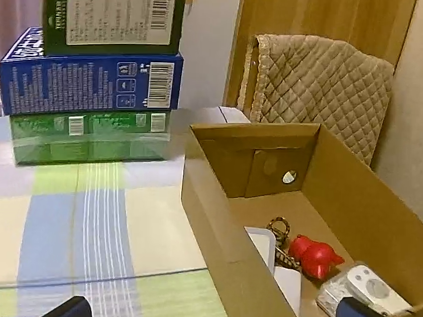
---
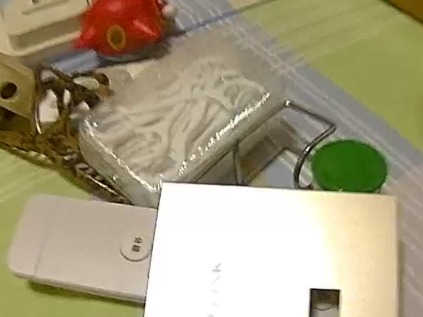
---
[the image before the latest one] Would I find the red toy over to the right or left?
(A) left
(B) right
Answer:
(B) right
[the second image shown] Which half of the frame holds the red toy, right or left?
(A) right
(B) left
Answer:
(B) left
